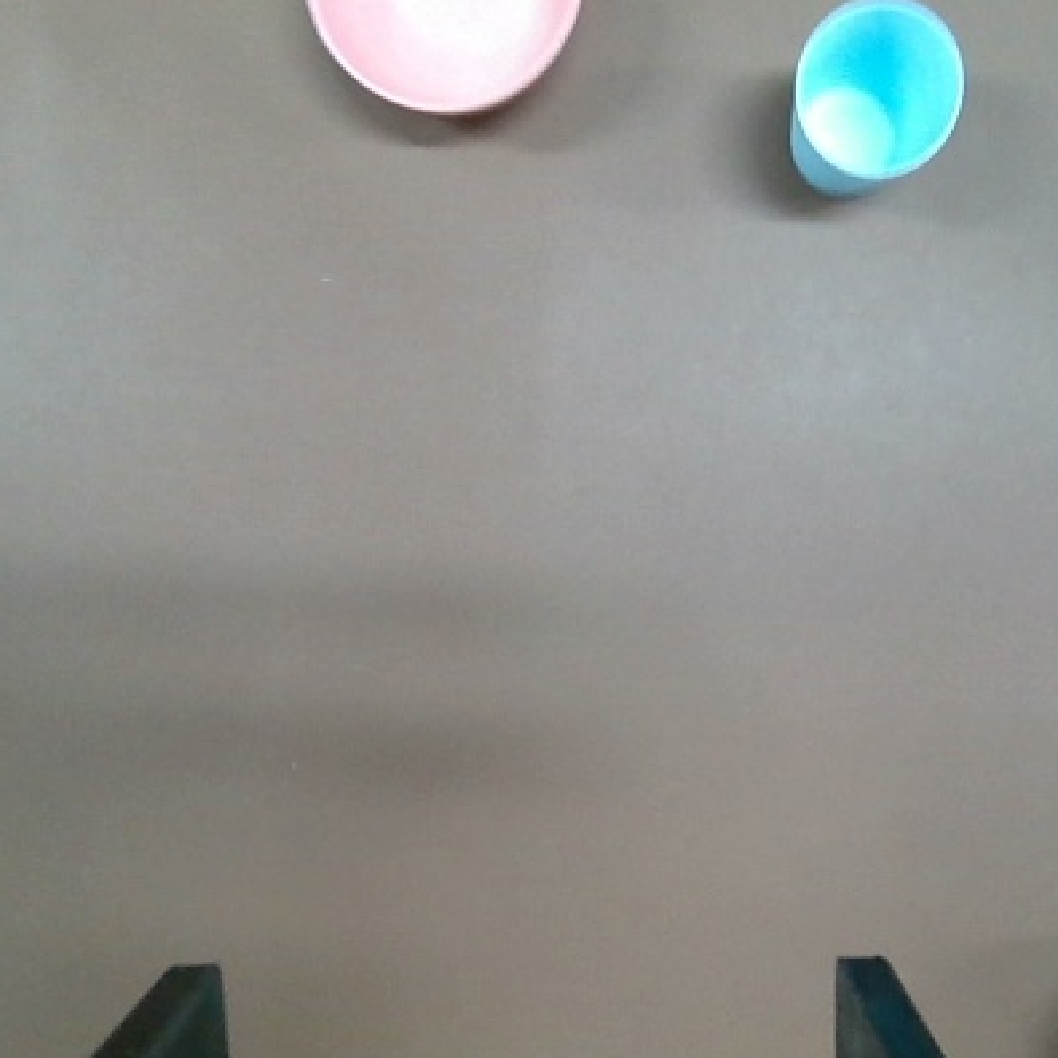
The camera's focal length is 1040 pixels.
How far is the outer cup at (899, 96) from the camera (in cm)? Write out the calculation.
True size: about 8.1 cm
Opposite edges: (796, 96), (962, 96)
Apparent size = 962 - 796 = 166 px
Depth = focal length * true size / apparent size = 1040 * 8.1 / 166 = 50.7 cm
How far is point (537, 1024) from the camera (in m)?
0.62
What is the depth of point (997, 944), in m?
0.61
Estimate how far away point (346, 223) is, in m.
0.56
